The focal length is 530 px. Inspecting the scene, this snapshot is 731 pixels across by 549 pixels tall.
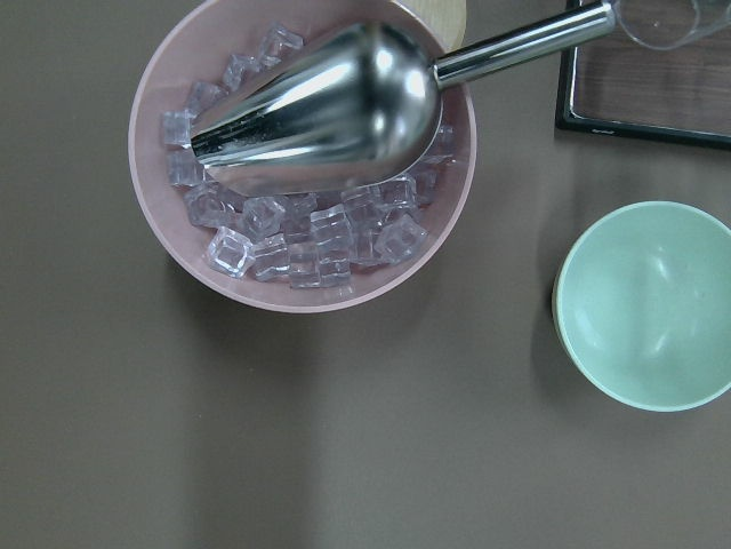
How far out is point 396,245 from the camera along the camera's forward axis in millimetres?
337

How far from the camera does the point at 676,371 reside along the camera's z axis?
1.220 feet

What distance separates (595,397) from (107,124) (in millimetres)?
422

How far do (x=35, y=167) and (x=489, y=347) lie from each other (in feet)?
1.207

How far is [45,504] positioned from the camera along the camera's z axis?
0.382 metres

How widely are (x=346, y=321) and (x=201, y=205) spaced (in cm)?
13.3

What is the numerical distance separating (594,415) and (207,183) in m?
0.323

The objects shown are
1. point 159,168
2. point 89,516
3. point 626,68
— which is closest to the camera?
point 159,168

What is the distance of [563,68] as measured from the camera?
1.338 ft

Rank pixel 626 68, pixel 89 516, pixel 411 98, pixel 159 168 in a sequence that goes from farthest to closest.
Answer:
1. pixel 626 68
2. pixel 89 516
3. pixel 159 168
4. pixel 411 98

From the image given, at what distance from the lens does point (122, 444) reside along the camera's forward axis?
1.267 ft

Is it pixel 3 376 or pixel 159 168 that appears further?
pixel 3 376

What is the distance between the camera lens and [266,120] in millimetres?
303

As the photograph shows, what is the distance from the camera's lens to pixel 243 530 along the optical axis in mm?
384

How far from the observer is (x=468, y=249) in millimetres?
401

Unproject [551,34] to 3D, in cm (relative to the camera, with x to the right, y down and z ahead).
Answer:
(9.9, -12.7, 28.2)

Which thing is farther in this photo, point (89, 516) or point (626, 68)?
point (626, 68)

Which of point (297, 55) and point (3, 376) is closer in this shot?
point (297, 55)

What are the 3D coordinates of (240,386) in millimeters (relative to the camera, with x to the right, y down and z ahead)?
(-94, 84, 391)

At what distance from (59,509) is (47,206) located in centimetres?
22.3

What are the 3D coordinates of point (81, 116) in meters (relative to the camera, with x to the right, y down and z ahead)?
(-0.217, -0.119, 0.401)

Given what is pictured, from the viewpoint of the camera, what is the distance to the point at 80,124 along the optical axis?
401 mm

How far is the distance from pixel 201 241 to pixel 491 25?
28.0cm
